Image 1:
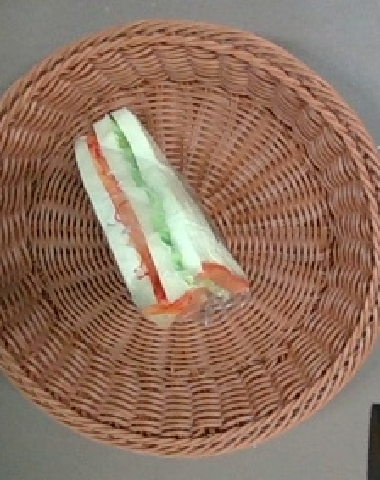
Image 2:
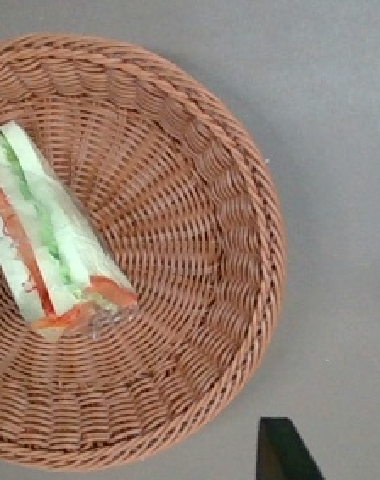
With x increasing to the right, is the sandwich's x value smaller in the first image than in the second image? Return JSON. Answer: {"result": "no"}
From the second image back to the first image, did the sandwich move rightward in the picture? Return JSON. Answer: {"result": "yes"}
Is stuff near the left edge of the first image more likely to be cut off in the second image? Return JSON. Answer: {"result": "yes"}
